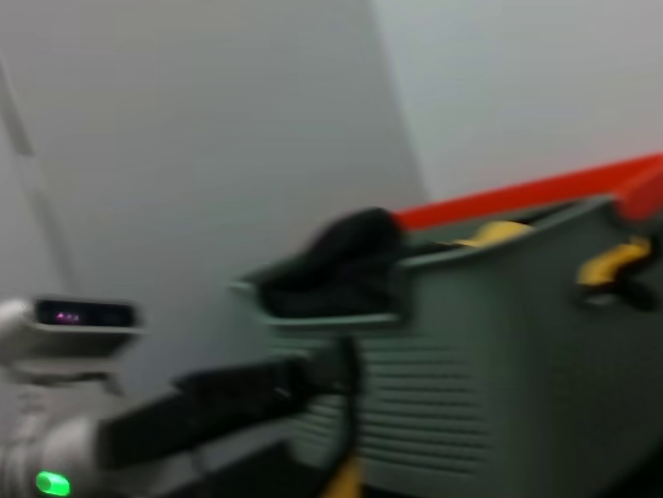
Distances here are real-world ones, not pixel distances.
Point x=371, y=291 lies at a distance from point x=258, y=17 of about 35.6 cm.
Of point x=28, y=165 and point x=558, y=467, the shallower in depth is point x=558, y=467.
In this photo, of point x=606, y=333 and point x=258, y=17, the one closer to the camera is point x=606, y=333.
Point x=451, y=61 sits 77.5 cm from the camera.
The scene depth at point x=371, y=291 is 56.8 cm.
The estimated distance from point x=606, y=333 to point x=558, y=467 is 10.3 cm.
